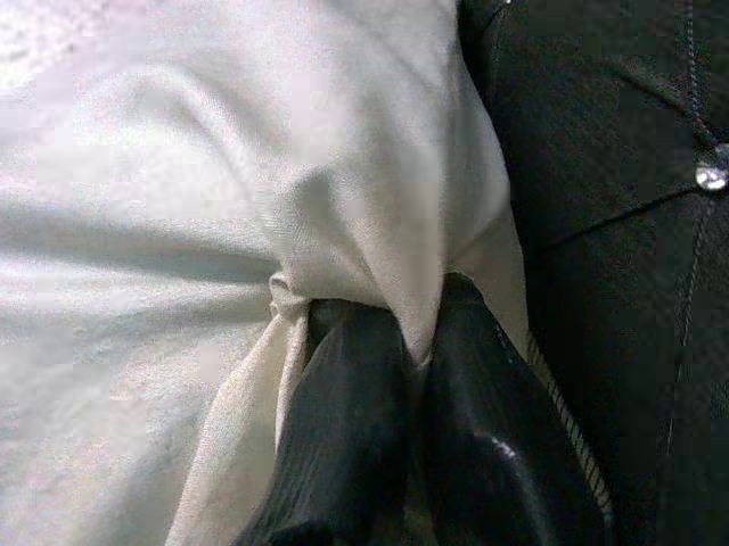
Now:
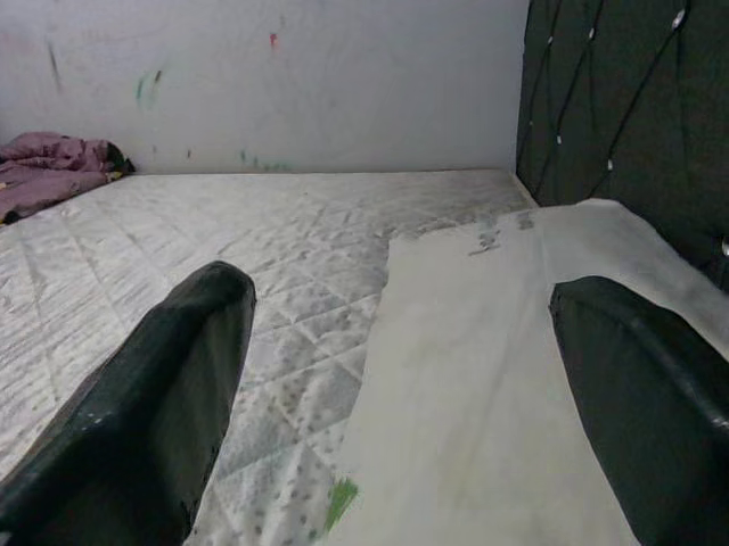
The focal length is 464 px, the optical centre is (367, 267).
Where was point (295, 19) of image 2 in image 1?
out of view
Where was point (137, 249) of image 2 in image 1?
out of view
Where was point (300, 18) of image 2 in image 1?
out of view
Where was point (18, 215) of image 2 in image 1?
out of view
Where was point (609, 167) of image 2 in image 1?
out of view
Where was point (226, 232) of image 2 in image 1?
out of view
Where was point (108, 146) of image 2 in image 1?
out of view
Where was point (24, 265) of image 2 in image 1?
out of view
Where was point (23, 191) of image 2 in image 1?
out of view
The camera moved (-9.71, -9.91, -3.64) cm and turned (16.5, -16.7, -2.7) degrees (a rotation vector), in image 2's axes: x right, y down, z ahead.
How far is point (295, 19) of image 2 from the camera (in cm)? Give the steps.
Match in image 1: out of view, so can't triangulate
Depth by eye ~ 132.3 cm
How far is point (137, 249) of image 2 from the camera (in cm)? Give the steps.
Match in image 1: out of view, so can't triangulate
Depth by eye ~ 93.8 cm
